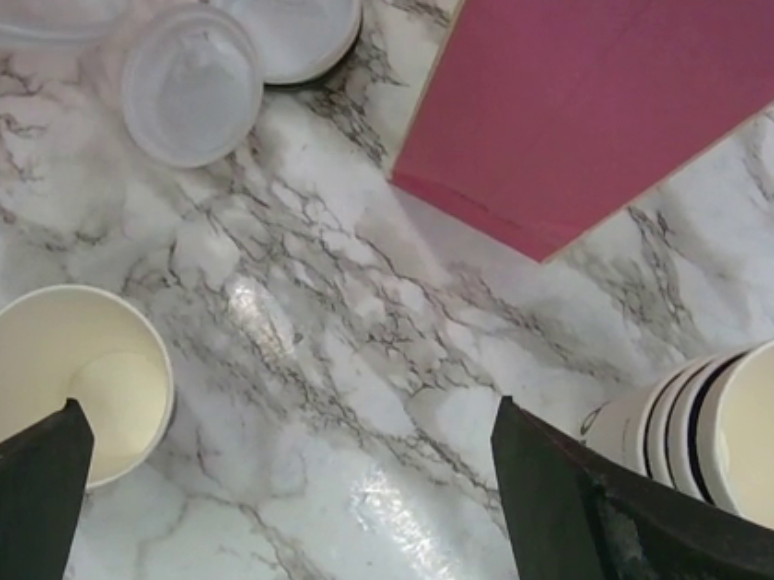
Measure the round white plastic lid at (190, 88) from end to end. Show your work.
Actual size ≈ 8.9 cm
Endpoints: (171, 10), (209, 162)
Size in the image = √((209 - 171)² + (162 - 10)²) = 157 px
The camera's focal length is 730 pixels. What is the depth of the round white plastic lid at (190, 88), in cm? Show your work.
Depth = focal length · actual size / size in the image = 730 · 8.9 / 157 = 41.4 cm
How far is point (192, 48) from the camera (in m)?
0.425
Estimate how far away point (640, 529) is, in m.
0.085
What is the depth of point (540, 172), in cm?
34.0
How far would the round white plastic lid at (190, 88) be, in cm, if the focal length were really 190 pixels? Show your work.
Depth = focal length · actual size / size in the image = 190 · 8.9 / 157 = 10.8 cm
